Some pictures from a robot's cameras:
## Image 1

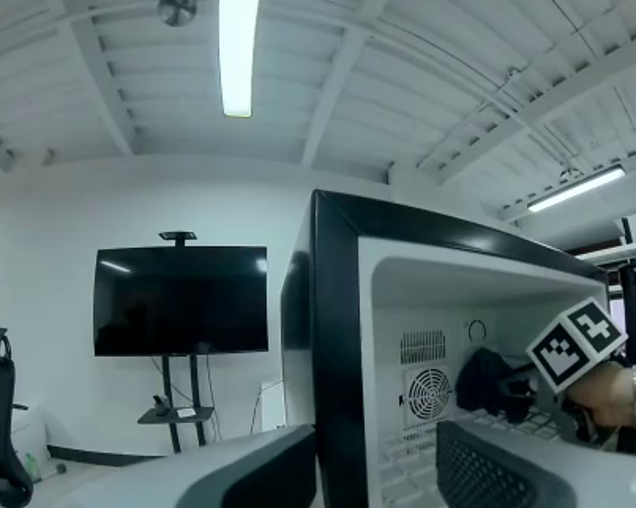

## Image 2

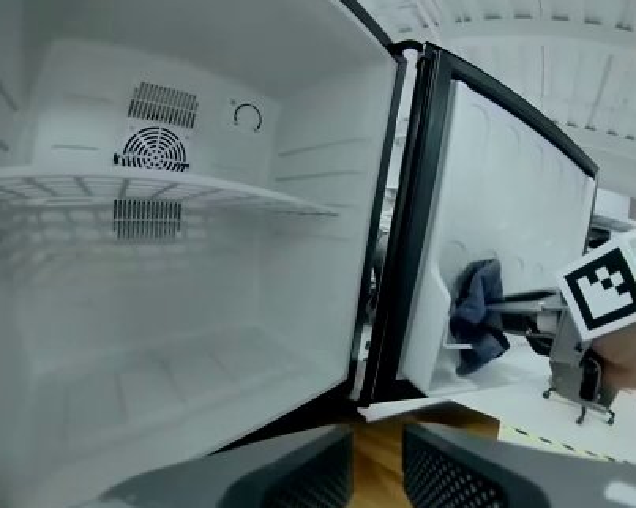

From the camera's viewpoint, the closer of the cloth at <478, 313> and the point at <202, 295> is the cloth at <478, 313>.
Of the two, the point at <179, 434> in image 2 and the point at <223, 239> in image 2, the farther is the point at <223, 239> in image 2.
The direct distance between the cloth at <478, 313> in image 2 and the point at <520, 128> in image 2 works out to 27.4 cm.
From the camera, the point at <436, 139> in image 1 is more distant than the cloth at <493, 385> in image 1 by 186.5 cm.
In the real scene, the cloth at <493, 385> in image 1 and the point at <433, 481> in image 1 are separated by 19.7 cm, point to point.
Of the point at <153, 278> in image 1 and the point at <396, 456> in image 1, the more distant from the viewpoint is the point at <153, 278> in image 1.
